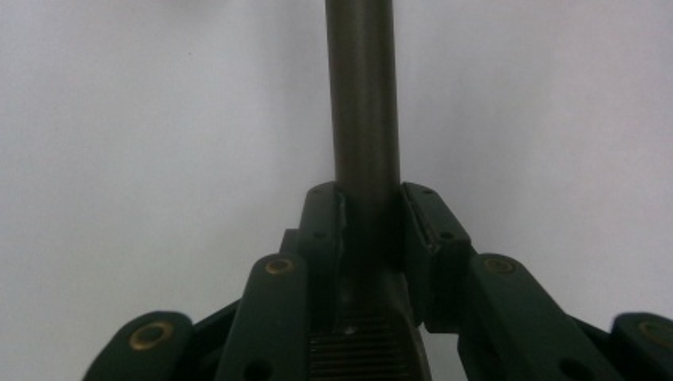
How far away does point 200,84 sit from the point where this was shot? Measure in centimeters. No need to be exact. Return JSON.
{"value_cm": 12}
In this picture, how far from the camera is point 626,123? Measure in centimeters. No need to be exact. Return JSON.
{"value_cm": 13}
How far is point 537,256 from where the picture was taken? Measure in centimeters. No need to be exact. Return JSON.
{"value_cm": 12}
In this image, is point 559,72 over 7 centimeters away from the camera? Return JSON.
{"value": true}
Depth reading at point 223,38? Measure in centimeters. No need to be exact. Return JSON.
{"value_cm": 12}
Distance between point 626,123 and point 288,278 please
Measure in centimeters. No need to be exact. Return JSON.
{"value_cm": 14}
